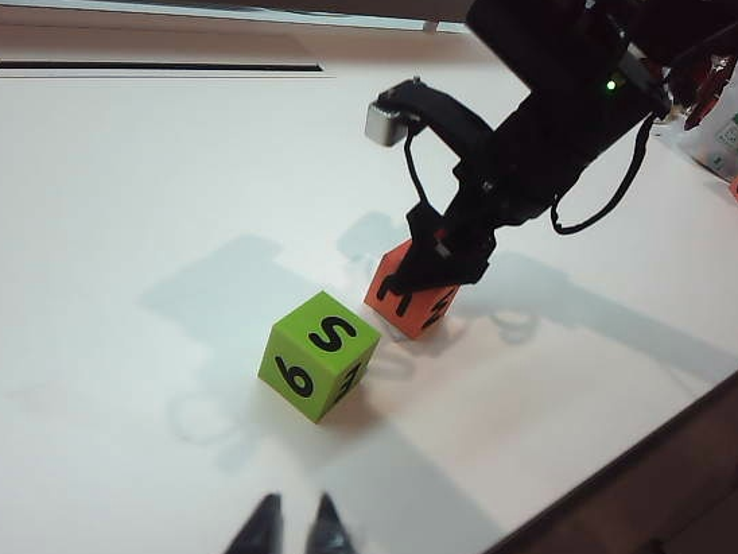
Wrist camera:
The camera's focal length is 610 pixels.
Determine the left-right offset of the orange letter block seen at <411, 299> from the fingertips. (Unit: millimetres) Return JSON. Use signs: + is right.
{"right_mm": 45}

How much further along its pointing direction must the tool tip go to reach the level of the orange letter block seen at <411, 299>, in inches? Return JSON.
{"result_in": 12.5}

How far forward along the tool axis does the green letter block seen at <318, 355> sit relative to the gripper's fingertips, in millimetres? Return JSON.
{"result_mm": 219}

